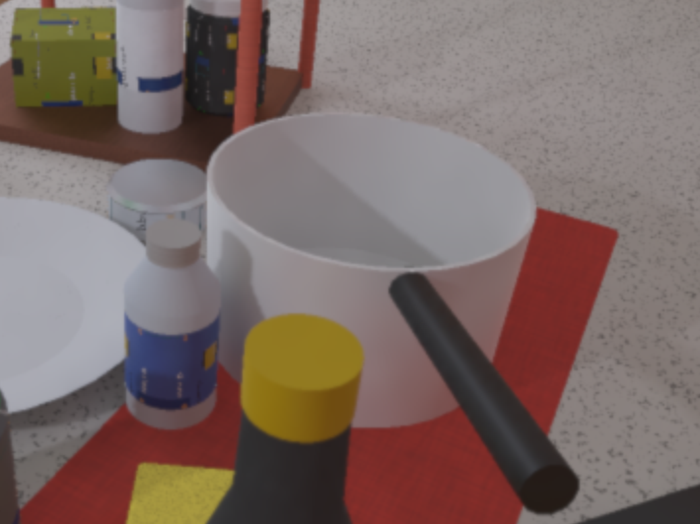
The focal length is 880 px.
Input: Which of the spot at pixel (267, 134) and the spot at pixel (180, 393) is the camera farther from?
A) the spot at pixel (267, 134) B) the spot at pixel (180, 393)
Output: A
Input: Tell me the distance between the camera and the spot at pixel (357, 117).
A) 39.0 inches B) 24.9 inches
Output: B
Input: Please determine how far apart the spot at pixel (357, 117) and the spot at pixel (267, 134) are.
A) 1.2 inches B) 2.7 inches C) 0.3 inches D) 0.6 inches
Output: B
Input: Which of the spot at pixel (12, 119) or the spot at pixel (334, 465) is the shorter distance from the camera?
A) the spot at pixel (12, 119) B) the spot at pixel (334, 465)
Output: B
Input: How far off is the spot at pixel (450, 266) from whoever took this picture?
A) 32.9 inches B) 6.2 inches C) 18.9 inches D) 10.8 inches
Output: C
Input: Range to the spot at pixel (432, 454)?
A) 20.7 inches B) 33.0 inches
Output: A
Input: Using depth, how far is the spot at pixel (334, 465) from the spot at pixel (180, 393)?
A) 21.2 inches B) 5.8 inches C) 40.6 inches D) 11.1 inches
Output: D
